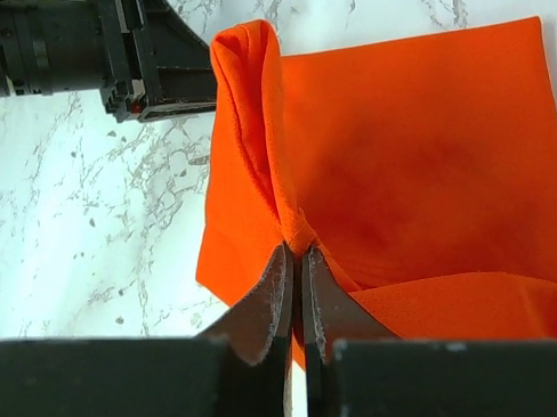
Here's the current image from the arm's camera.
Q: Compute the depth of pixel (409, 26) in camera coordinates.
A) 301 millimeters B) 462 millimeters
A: A)
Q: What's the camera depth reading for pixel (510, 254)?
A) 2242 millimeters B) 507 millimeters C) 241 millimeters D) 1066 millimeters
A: C)
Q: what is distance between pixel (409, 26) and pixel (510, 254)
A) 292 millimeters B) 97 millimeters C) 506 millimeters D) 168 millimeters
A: D)
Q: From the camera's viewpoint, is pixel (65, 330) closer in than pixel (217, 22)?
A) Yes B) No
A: B)
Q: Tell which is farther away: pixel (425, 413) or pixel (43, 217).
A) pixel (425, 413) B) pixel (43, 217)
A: B)
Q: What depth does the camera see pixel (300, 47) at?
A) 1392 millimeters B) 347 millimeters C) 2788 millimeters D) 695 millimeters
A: B)
